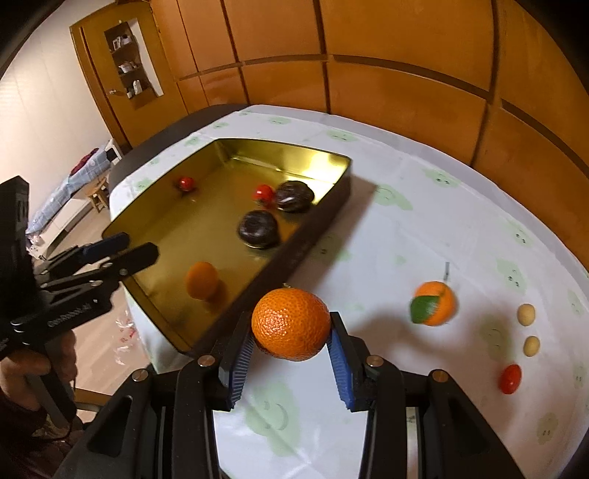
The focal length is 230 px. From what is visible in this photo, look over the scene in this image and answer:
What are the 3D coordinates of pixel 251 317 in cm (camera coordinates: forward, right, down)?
(11.2, -1.9, 3.1)

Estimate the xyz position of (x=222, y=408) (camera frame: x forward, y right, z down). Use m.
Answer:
(0.064, -0.023, 0.052)

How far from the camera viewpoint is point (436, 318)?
6.33 inches

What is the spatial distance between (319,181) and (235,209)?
0.415ft

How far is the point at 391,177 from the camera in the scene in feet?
0.994

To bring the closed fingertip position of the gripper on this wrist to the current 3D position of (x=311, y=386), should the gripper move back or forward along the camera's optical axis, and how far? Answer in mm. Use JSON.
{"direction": "forward", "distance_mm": 37}

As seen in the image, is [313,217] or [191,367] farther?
[313,217]

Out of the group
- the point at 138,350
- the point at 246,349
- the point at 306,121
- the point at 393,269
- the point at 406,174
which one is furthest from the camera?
the point at 138,350

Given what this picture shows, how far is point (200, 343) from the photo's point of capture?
0.146m

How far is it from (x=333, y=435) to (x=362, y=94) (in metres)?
0.579

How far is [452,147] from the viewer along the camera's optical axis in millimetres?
319

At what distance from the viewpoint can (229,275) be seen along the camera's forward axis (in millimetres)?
245

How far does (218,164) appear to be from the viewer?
39.5 cm

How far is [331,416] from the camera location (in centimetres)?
14.9

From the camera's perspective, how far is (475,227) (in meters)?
0.232

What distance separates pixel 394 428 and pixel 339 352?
44 mm

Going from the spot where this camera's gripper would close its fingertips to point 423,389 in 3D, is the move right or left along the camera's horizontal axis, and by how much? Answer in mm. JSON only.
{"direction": "right", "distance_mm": 48}

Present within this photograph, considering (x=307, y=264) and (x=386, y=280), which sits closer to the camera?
(x=386, y=280)

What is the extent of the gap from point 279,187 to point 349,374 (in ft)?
0.797

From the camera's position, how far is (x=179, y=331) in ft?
0.694

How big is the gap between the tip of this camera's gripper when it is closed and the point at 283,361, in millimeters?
75

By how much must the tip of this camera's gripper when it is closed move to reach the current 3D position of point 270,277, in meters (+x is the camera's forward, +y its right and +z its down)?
(0.062, -0.017, -0.020)

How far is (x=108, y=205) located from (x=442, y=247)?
7.214 ft

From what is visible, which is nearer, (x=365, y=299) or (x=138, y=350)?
(x=365, y=299)

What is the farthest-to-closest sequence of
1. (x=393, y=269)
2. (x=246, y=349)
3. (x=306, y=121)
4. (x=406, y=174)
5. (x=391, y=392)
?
(x=306, y=121)
(x=406, y=174)
(x=393, y=269)
(x=246, y=349)
(x=391, y=392)

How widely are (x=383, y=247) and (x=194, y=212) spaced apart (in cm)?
26.7

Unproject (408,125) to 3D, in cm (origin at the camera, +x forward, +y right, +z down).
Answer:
(36.6, 24.9, -27.5)
